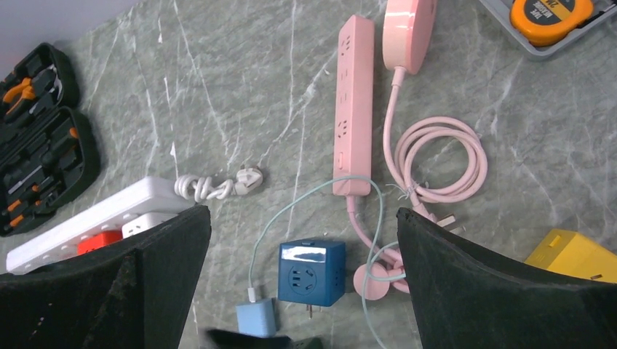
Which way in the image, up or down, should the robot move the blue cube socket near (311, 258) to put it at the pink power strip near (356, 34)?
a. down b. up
b. up
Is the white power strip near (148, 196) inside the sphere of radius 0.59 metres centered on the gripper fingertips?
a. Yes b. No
a. Yes
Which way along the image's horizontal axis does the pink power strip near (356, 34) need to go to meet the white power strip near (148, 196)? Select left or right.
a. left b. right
a. left
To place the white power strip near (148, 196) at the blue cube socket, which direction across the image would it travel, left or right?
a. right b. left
a. right
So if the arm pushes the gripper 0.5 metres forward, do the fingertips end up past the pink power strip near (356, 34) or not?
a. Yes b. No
a. Yes
